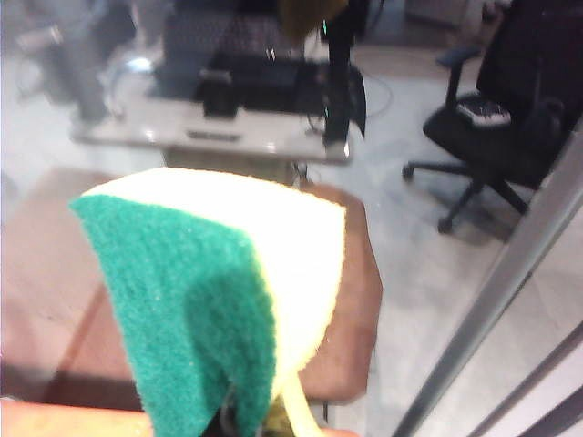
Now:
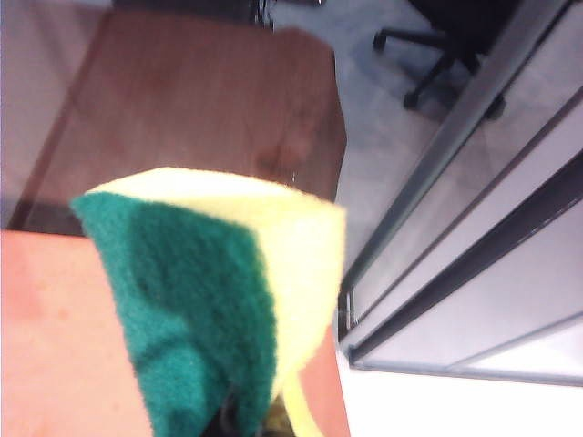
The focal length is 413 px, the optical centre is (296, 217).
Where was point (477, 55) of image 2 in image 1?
[507, 182]
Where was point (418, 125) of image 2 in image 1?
[455, 249]
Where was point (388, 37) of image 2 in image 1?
[416, 169]
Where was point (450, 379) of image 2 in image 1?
out of view
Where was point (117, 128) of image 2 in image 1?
hidden
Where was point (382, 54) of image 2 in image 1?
[411, 183]
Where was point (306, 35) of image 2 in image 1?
[337, 191]
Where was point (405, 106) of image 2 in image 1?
[440, 231]
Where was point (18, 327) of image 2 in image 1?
out of view
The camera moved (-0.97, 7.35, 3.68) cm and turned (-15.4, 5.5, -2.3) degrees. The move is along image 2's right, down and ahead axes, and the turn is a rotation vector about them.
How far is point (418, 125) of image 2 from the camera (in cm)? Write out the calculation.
Same point in image 1: (455, 249)
Lens distortion: small
Without the rotation = (455, 249) rotated by (15.4, -5.5, 2.3) degrees = (413, 143)
Parallax in y = 143 − 125 = 18 px
Pixels from centre = 143 − 217 = -74 px
Depth = (focal length × move down − pixels from centre × move ahead) ÷ parallax = (413 × 7.35 − (-74) × 3.68) ÷ 18 = (3035.55 − (-272.32)) ÷ 18 = 3307.87 ÷ 18 = 183.8 cm
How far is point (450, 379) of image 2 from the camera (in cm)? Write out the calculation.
Same point in image 1: out of view, so can't triangulate
Depth by eye ≈ 110.5 cm
